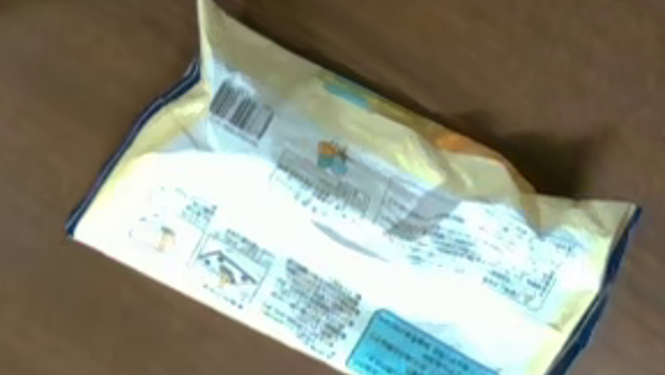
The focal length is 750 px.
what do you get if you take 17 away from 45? 45 minus 17 is 28.
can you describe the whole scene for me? a crinkled, pale yellow and white plastic package with dark blue ends is lying on a brown surface. it's covered in small printed text and little pictures, with a blue box near the bottom, and the image is rather blurry.
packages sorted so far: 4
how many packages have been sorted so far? 4 packages have been sorted so far.
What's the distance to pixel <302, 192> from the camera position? 30.8 centimeters
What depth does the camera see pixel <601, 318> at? 36.3 centimeters
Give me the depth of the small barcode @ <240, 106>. 30.3 centimeters
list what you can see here a printed plastic package, a brown surface
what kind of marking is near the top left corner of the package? a barcode
